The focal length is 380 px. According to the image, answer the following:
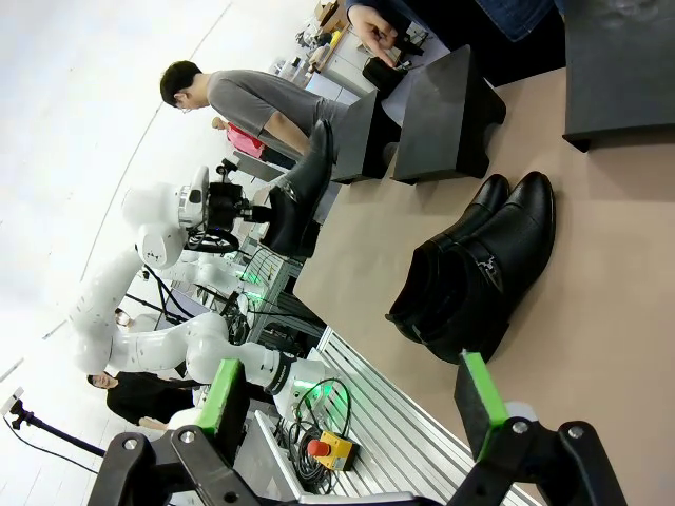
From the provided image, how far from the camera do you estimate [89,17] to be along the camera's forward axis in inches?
103.00

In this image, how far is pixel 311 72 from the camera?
10.584ft

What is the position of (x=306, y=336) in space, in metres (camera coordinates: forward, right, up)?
(2.439, -0.207, -0.495)

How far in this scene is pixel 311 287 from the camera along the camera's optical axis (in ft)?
3.618

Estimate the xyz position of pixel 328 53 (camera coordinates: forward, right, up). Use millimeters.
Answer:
(2998, -85, 1809)

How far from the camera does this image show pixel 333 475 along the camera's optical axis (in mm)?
820

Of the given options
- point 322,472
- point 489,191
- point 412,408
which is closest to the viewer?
point 489,191

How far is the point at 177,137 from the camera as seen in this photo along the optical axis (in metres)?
3.187

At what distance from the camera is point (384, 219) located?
2.880 ft

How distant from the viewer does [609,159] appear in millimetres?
382

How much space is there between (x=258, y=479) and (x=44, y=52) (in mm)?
4073

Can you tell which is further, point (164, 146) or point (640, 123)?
point (164, 146)

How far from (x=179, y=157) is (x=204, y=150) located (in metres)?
0.238

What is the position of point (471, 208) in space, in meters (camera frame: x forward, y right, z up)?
(0.528, 0.194, 0.076)

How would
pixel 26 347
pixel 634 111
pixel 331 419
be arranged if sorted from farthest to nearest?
pixel 26 347, pixel 331 419, pixel 634 111

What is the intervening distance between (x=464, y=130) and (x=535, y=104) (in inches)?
5.43

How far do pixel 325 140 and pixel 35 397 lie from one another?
9.418 feet

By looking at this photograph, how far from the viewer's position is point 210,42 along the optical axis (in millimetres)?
3082

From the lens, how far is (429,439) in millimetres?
637

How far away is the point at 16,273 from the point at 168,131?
2118mm

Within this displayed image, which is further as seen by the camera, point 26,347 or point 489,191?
point 26,347

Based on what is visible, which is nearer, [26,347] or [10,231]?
[26,347]

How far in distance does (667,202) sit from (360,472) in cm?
75.8
